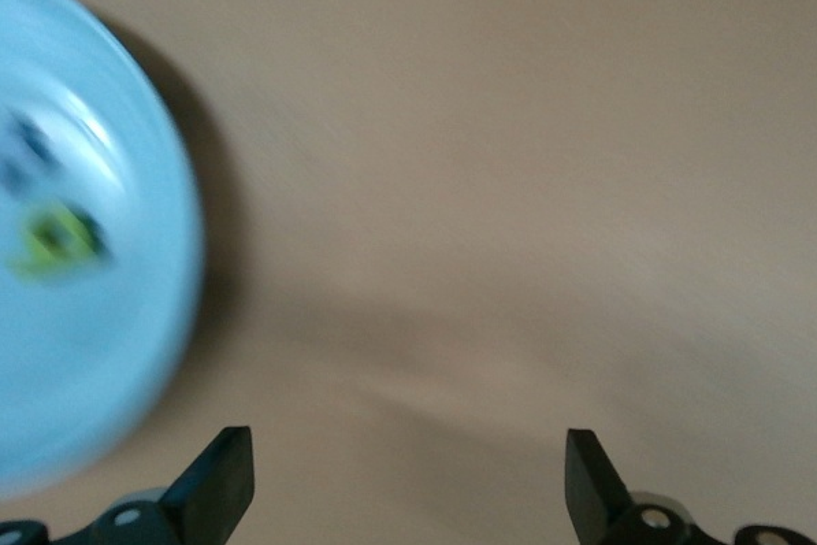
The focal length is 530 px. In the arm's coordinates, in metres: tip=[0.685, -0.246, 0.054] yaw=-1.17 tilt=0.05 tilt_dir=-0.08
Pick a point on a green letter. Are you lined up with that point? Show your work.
Green letter: pixel (55, 237)
Where the gripper would land: (414, 399)
Error right in the image ≈ -0.140 m
Error up in the image ≈ 0.071 m
Image right, in the arm's axes = (cos(yaw), sin(yaw)) = (cos(-1.17), sin(-1.17)) = (0.390, -0.921)
Image up, in the arm's axes = (-sin(yaw), cos(yaw)) = (0.921, 0.390)
Move = error right * image right + error up * image up = -0.140 * (0.390, -0.921) + 0.071 * (0.921, 0.390) = (0.011, 0.157) m
Goal = tip + move = (0.685, -0.246) + (0.011, 0.157) = (0.696, -0.089) m
Length of the move = sqrt(0.011^2 + 0.157^2) = 0.157 m
Lined up (within 0.02 m)? 0.157 >= 0.02, so no
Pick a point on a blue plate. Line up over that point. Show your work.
Blue plate: pixel (82, 333)
Where the gripper would land: (414, 399)
Error right in the image ≈ -0.132 m
Error up in the image ≈ 0.033 m
Image right, in the arm's axes = (cos(yaw), sin(yaw)) = (cos(-1.17), sin(-1.17)) = (0.390, -0.921)
Image up, in the arm's axes = (-sin(yaw), cos(yaw)) = (0.921, 0.390)
Move = error right * image right + error up * image up = -0.132 * (0.390, -0.921) + 0.033 * (0.921, 0.390) = (-0.021, 0.134) m
Goal = tip + move = (0.685, -0.246) + (-0.021, 0.134) = (0.664, -0.112) m
Length of the move = sqrt((-0.021)^2 + 0.134^2) = 0.136 m
Lined up to begin with (within 0.02 m)? 0.136 >= 0.02, so no
